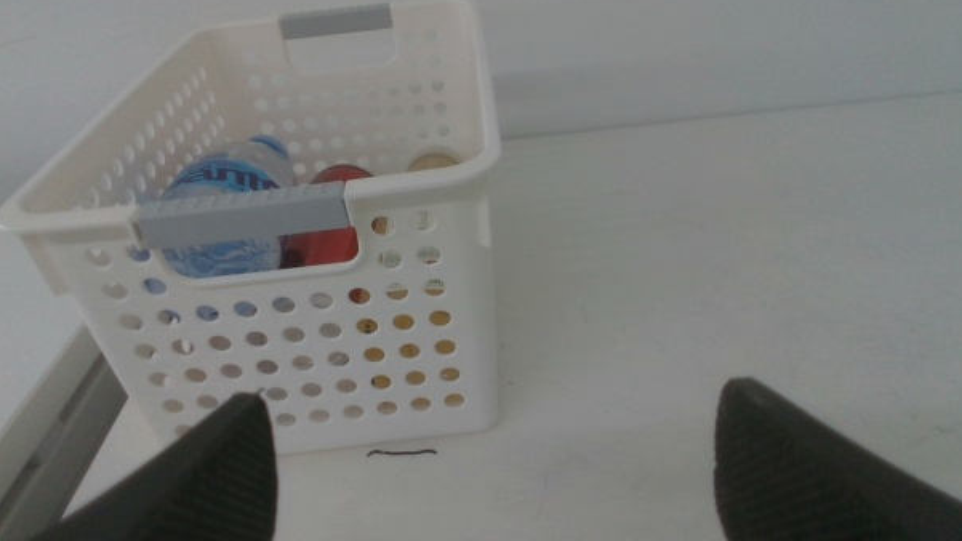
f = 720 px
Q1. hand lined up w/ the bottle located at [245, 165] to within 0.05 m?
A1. nope

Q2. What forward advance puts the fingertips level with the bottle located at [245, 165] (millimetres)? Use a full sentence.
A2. Only counting the approach direction, the bottle located at [245, 165] is forward of the fingertip plane by 259 mm.

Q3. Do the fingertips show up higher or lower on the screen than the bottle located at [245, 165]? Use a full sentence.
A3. The fingertips are lower in the image.

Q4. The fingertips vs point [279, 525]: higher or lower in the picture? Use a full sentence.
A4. The fingertips are higher in the picture.

